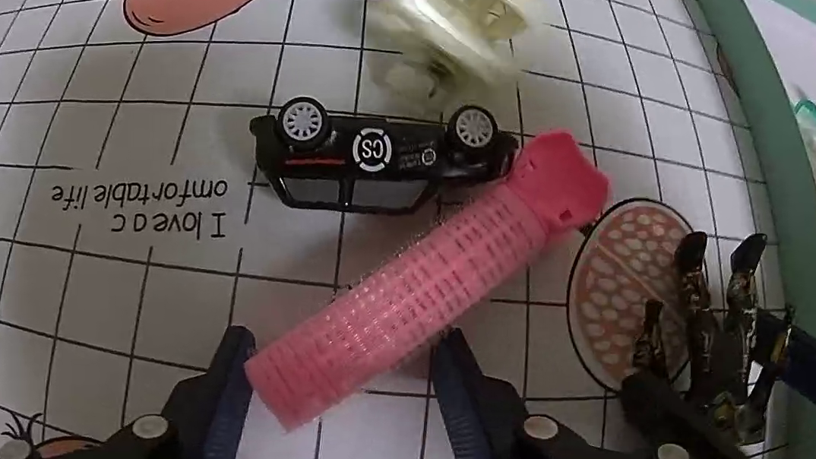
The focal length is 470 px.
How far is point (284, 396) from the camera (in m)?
0.105
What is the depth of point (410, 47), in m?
0.160
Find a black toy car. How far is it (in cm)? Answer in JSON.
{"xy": [348, 163], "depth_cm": 11.9}
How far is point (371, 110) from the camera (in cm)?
15.5
